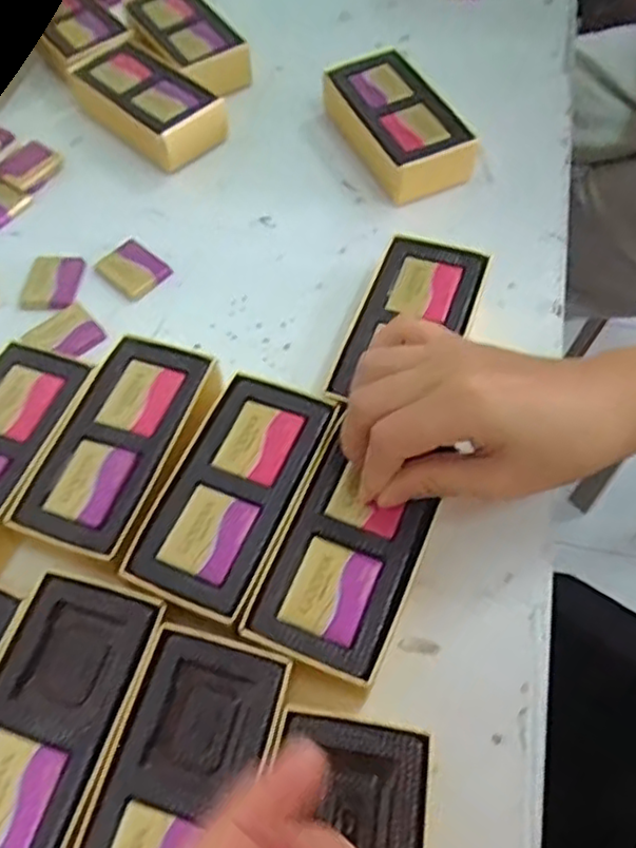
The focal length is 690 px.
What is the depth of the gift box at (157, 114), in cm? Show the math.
Edge pixels: (90, 59), (212, 149)
Physical size: about 10.8 cm
Size in pixels = sqrt((212 - 90)^2 + (149 - 59)^2) = 152 px
Depth = focal length * physical size / size in pixels = 690 * 10.8 / 152 = 49.0 cm
